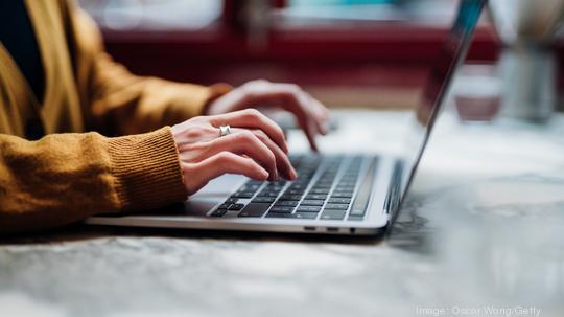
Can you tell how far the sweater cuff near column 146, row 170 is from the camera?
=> 95.1 centimetres
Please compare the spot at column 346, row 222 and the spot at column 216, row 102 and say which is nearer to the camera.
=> The spot at column 346, row 222
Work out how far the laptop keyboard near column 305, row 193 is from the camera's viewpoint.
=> 102.3 centimetres
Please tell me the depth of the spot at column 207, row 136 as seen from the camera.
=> 100.7 centimetres
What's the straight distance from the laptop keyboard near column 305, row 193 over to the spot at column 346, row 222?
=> 12.4 centimetres
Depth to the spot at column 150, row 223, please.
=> 93.2 centimetres
